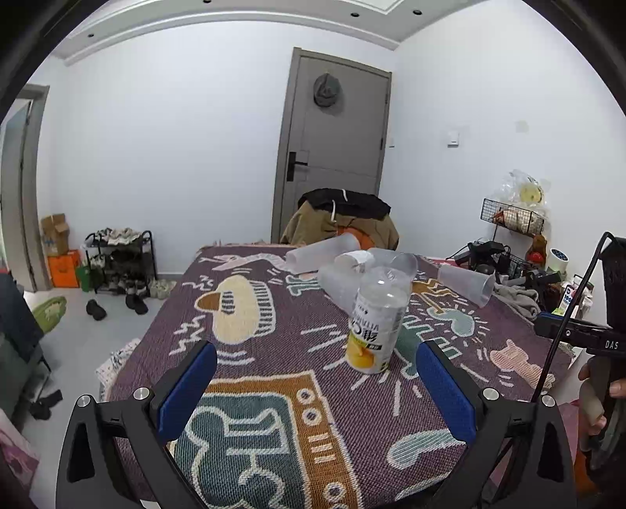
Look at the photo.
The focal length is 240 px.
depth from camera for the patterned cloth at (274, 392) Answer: Estimated at 24.3 centimeters.
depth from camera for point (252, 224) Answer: Estimated at 182.1 centimeters.
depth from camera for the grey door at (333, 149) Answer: Estimated at 171.9 centimeters.
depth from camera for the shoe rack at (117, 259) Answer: Estimated at 140.5 centimeters.
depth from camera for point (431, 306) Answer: Estimated at 47.5 centimeters.
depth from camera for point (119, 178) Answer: Estimated at 135.2 centimeters.
